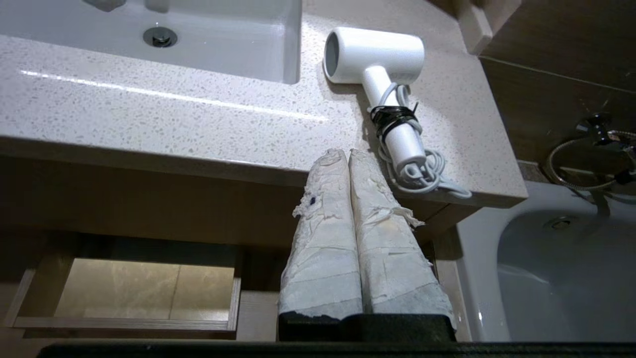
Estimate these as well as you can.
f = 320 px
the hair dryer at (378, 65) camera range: 0.401m
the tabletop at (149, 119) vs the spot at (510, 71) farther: the spot at (510, 71)
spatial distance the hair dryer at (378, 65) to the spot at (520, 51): 0.326m
